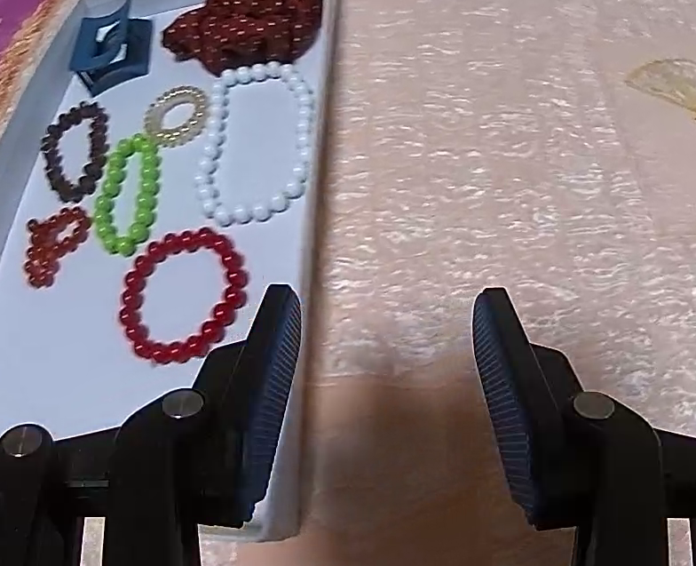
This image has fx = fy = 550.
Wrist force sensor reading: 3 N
Along the camera's optical axis, how much farther is the spot at (x=325, y=60) than the spot at (x=688, y=500)? I need it in centimeters. Just the number. Answer: 20.2
Is the spot at (x=387, y=362) more in the foreground than the spot at (x=470, y=13)? Reply YES or NO. Answer: YES.
Estimate, in the real 3D scene, the distance from the spot at (x=387, y=362) to the spot at (x=517, y=267). I need it in centimeters. Just the number. Answer: 6.7
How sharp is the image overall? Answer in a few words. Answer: Slightly soft and grainy
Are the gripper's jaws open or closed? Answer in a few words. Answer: They are open
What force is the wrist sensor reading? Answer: The wrist force sensor reads 3 N.
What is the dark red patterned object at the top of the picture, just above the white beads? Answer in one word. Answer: Scrunchie
For the spot at (x=160, y=173) and the spot at (x=517, y=267), which is farther from the camera? Answer: spot at (x=160, y=173)
